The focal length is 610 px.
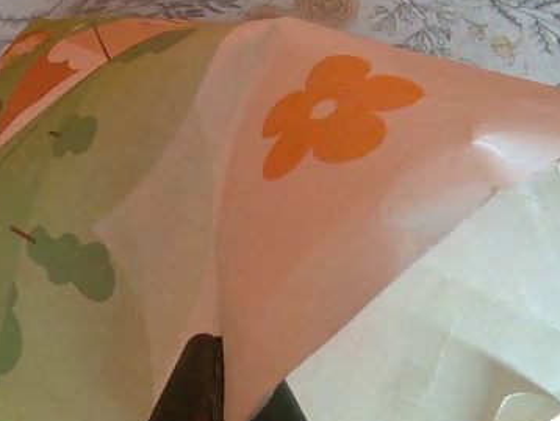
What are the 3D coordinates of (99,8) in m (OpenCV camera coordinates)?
(-0.114, -0.128, 0.369)

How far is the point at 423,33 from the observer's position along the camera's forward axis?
36.8 cm

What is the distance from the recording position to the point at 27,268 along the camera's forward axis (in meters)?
0.21

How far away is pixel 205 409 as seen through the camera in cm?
7.1

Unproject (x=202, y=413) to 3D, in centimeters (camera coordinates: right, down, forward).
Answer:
(-0.9, 2.2, 6.9)

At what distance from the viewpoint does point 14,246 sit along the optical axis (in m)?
0.22

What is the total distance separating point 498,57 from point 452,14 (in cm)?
3.7

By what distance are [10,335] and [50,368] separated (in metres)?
0.02

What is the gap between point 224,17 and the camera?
0.37 m

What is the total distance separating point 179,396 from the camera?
0.240 feet

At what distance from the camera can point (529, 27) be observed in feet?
1.21

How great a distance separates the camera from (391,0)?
373 mm

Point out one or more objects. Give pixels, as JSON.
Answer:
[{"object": "paper bag", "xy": [229, 219]}]
